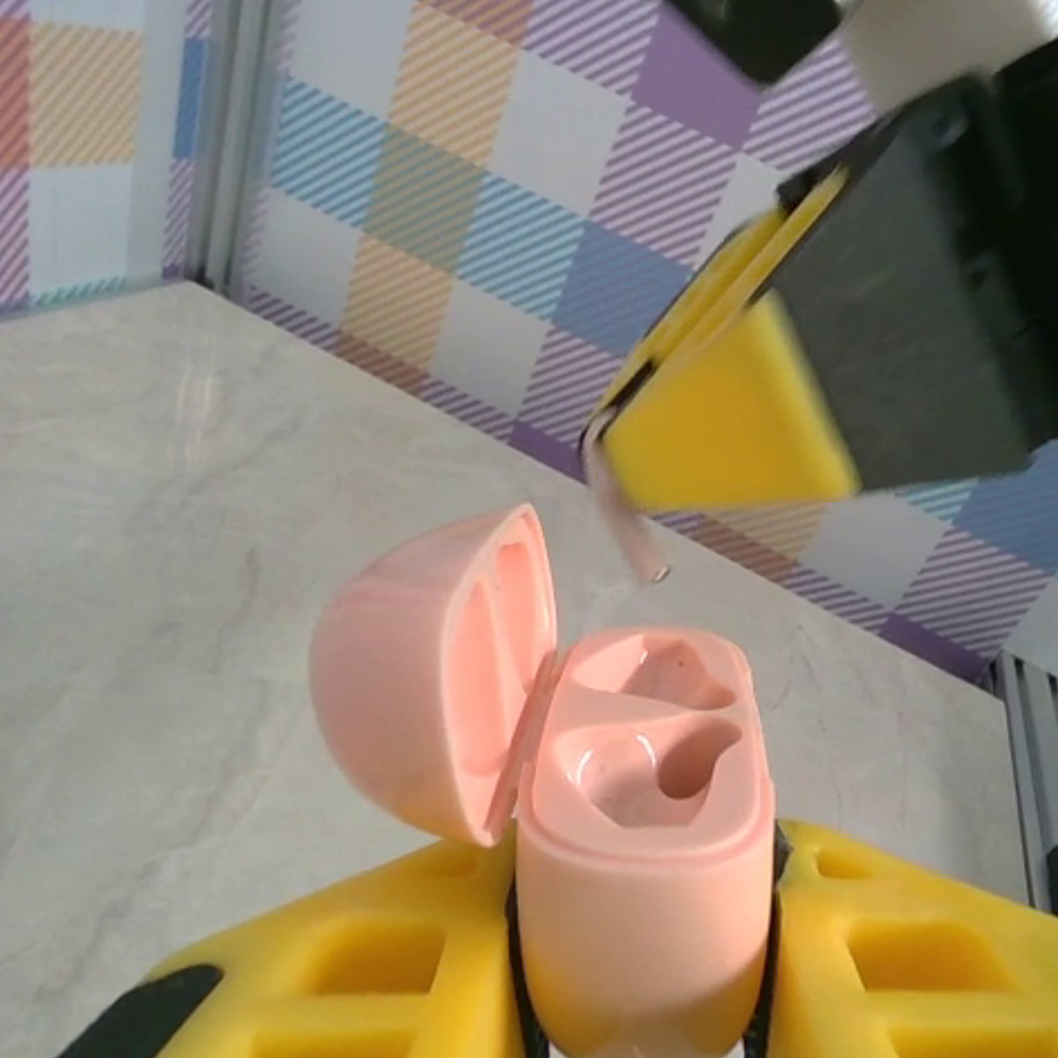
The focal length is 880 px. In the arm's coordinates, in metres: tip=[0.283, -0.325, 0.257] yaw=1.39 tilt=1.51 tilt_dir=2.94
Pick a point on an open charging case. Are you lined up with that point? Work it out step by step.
Open charging case: at (646, 785)
Where the gripper would land if lowered straight down: (647, 874)
Gap right in the picture ≈ -0.007 m
Gap up in the picture ≈ -0.006 m, ignoring height (the point only appears above the landing spot because of the viewpoint)
Picture right, in the arm's axes = (cos(yaw), sin(yaw)) = (cos(1.39), sin(1.39)) = (0.180, 0.984)
Picture up, in the arm's axes = (-sin(yaw), cos(yaw)) = (-0.984, 0.180)
Move = gap right × picture right + gap up × picture up = -0.007 × (0.180, 0.984) + (-0.006) × (-0.984, 0.180) = (0.005, -0.008) m
Goal = tip + move = (0.283, -0.325) + (0.005, -0.008) = (0.288, -0.333) m
Length of the move = √(0.005² + (-0.008)²) = 0.009 m
Lined up (within 0.02 m)? 0.009 < 0.02, so yes
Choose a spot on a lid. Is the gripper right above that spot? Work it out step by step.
Lid: at (418, 673)
Where the gripper would land if lowered straight down: (647, 874)
Gap right in the picture ≈ -0.028 m
Gap up in the picture ≈ -0.013 m, ignoring height (the point only appears above the landing spot because of the viewpoint)
Picture right, in the arm's axes = (cos(yaw), sin(yaw)) = (cos(1.39), sin(1.39)) = (0.180, 0.984)
Picture up, in the arm's axes = (-sin(yaw), cos(yaw)) = (-0.984, 0.180)
Move = gap right × picture right + gap up × picture up = -0.028 × (0.180, 0.984) + (-0.013) × (-0.984, 0.180) = (0.008, -0.030) m
Goal = tip + move = (0.283, -0.325) + (0.008, -0.030) = (0.291, -0.355) m
Length of the move = √(0.008² + (-0.030)²) = 0.031 m
Lined up (within 0.02 m)? 0.031 ≥ 0.02, so no
